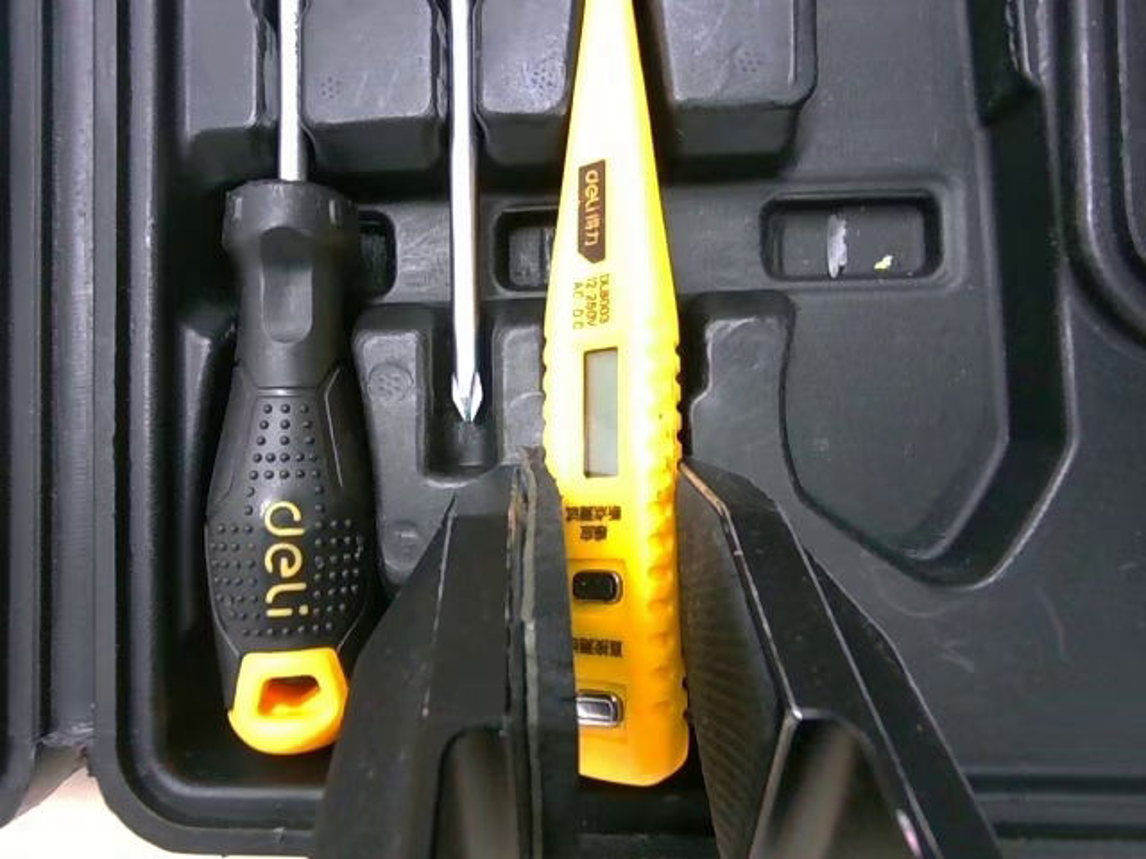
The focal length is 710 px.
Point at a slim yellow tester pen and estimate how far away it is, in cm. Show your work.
Location: (609, 287)
Edge pixels: (546, 395), (682, 392)
Apparent size = √((682 - 546)² + (395 - 392)²) = 136 px
True size ≈ 1.8 cm
Depth = focal length × true size / apparent size = 710 × 1.8 / 136 = 9.4 cm
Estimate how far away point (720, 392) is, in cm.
10.4
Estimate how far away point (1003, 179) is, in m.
0.106
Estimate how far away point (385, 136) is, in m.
0.103
